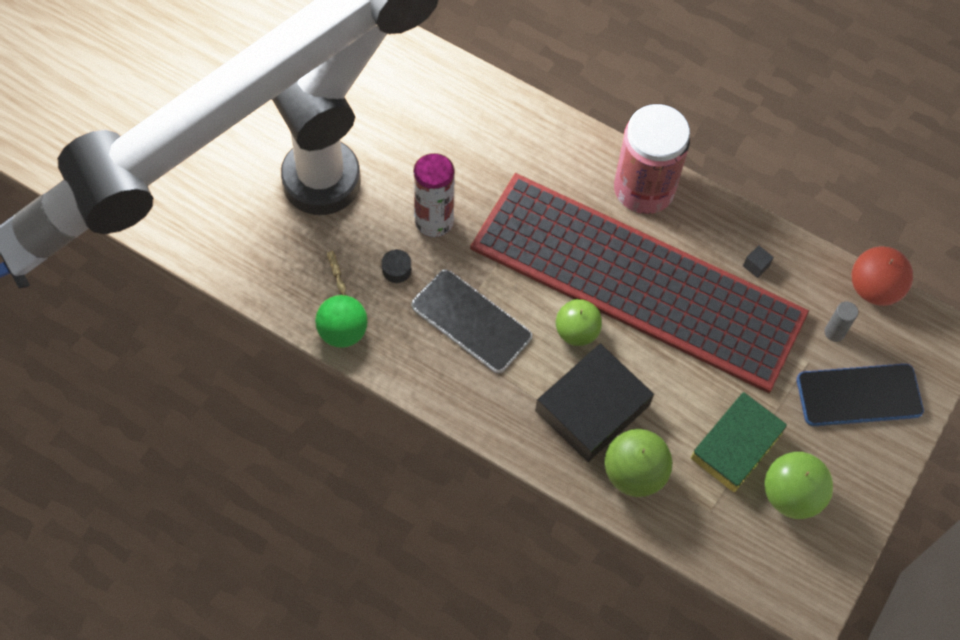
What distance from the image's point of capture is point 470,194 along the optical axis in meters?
1.92

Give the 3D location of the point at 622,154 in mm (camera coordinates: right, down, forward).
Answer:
(186, -216, 1842)

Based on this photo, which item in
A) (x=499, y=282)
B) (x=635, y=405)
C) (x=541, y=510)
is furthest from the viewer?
(x=541, y=510)

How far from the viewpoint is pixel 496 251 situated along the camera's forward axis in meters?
1.87

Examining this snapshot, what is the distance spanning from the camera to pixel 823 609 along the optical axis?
169.1 centimetres

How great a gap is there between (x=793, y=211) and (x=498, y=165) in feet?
4.03

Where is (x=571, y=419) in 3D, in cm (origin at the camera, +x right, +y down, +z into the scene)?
(11.3, 12.3, 174.1)

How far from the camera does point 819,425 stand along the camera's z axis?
1.79m

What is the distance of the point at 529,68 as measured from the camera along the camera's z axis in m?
3.13

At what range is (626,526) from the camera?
5.671 feet

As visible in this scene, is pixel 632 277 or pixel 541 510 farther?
pixel 541 510

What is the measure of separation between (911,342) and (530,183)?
1.784 feet

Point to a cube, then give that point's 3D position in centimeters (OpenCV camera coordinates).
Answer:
[758, 261], at (36.7, -7.7, 186.1)

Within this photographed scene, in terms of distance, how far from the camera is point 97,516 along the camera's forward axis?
2.67m

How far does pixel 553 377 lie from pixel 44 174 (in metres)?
0.74

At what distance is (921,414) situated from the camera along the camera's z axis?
1.79m

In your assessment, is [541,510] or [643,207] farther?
[541,510]

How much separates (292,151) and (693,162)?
1345 millimetres

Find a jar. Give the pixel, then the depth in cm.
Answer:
(652, 159), 179.4 cm
